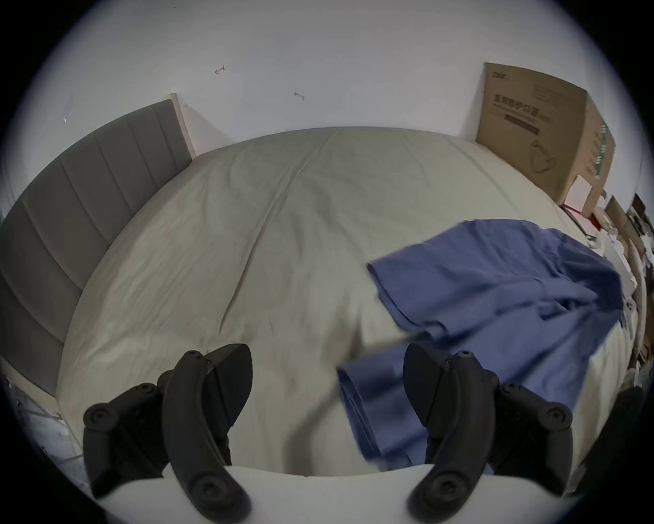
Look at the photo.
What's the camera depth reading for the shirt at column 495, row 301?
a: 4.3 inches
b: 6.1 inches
b
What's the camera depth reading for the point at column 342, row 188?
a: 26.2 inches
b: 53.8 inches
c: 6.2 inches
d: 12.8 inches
d
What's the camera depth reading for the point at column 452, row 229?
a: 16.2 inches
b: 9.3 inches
b
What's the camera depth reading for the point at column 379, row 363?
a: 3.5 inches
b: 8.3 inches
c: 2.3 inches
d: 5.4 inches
d
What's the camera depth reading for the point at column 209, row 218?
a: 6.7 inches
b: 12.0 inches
b
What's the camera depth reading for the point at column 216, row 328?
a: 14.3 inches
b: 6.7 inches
b
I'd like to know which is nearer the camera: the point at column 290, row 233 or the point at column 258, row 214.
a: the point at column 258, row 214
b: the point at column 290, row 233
b
